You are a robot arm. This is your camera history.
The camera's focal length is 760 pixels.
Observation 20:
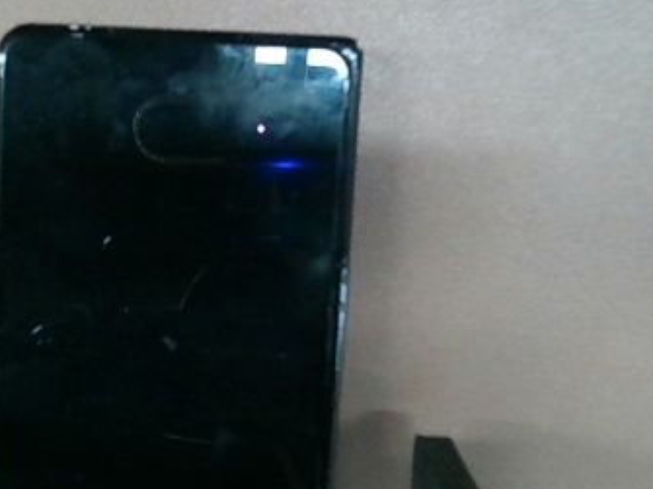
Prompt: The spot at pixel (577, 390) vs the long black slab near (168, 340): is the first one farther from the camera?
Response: yes

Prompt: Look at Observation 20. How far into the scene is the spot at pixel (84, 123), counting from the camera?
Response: I'd estimate 5.0 inches.

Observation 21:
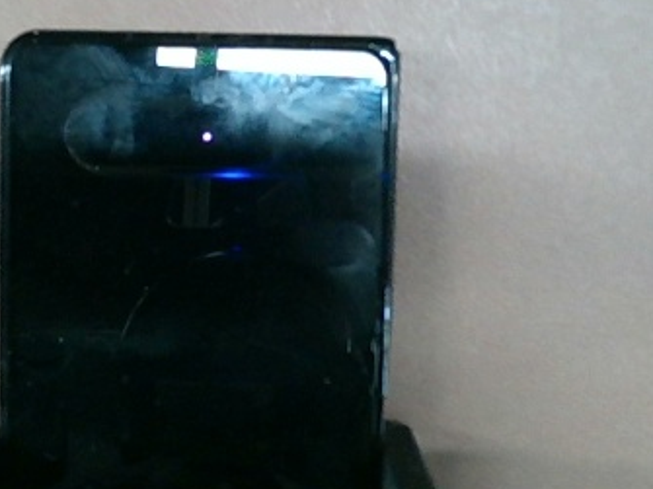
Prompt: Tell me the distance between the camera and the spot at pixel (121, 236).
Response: Roughly 5.1 inches.

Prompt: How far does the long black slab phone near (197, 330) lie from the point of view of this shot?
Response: Close to 5.3 inches.

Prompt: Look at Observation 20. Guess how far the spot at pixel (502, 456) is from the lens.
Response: The spot at pixel (502, 456) sits about 6.6 inches away.

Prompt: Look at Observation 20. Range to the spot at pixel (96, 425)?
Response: Somewhere near 5.4 inches.

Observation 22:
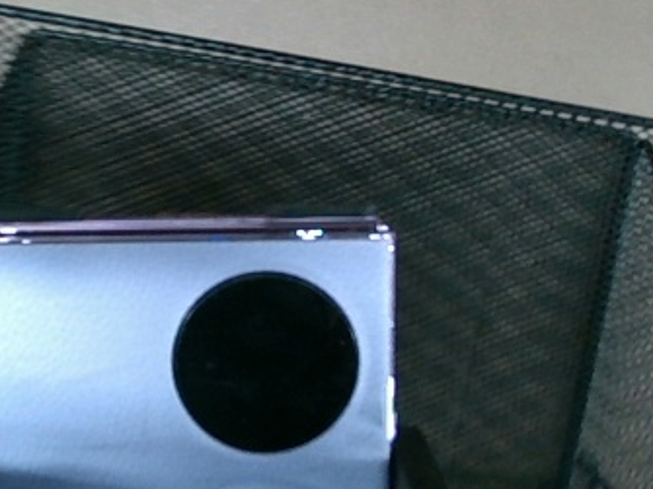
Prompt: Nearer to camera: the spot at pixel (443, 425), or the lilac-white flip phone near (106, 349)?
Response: That would be the lilac-white flip phone near (106, 349).

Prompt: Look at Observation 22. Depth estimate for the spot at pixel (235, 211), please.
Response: About 11.5 inches.

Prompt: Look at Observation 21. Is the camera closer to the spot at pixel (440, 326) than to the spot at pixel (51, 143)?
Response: no

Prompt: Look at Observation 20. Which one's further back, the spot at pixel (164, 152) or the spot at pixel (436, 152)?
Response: The spot at pixel (436, 152) is further away.

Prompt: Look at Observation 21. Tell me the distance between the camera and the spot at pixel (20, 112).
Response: 4.9 inches.

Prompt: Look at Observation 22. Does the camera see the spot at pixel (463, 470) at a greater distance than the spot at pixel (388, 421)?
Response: yes

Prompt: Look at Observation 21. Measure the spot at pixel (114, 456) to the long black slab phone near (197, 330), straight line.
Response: 1.1 inches or so.

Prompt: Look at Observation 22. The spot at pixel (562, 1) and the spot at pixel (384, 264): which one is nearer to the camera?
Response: The closer one is the spot at pixel (384, 264).

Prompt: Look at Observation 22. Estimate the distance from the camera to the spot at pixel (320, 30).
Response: Estimated at 11.3 inches.

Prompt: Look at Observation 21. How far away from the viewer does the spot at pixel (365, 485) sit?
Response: That's 5.5 inches.

